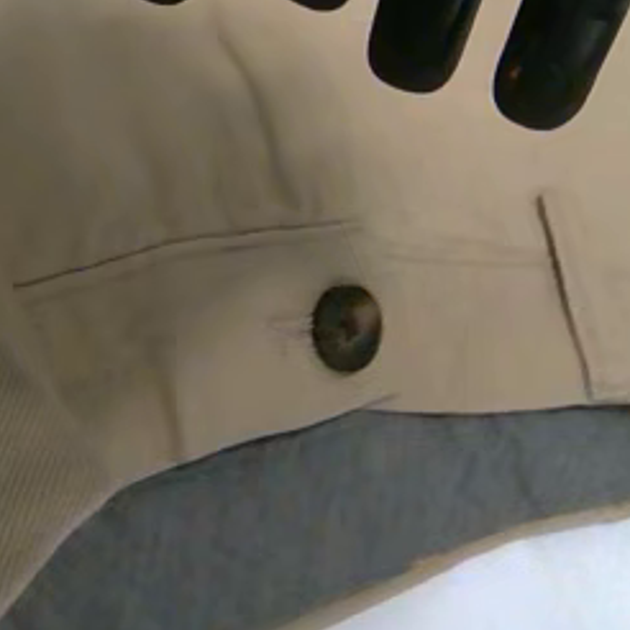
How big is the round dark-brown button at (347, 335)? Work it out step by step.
Physical span ≈ 2.1 cm
Edges: (347, 285), (347, 375)
Apparent span = 375 - 285 = 90 px
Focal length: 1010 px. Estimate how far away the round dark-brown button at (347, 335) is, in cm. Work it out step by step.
Distance from the camera = focal length · physical span / apparent span = 1010 · 2.1 / 90 = 23.6 cm
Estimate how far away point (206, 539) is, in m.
0.193
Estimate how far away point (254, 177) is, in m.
0.232
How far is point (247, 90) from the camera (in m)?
0.242
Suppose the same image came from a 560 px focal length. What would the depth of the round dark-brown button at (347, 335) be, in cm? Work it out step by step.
Distance from the camera = focal length · physical span / apparent span = 560 · 2.1 / 90 = 13.1 cm
